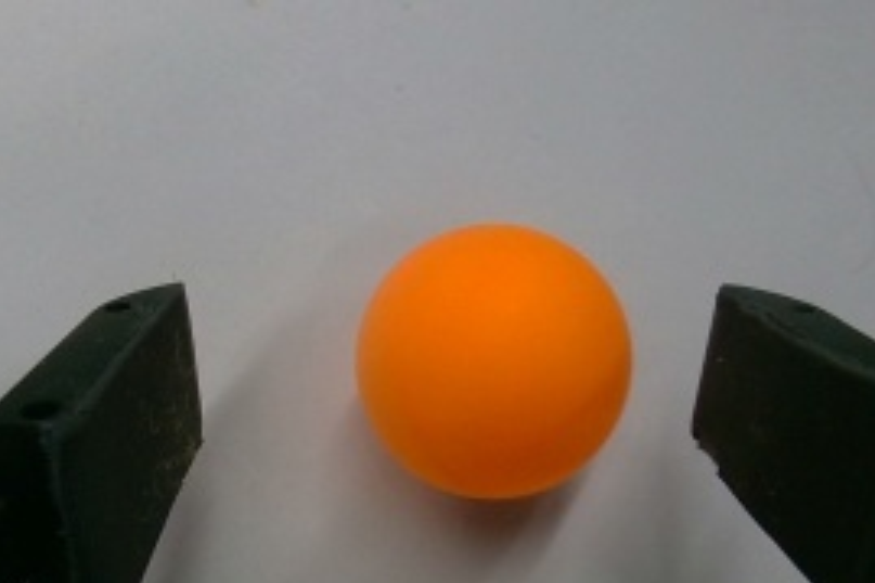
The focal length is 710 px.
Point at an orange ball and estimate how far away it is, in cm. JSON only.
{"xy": [496, 363], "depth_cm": 8.8}
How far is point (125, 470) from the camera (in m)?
0.08
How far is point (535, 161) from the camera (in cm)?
15.1
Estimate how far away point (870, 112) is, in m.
0.18
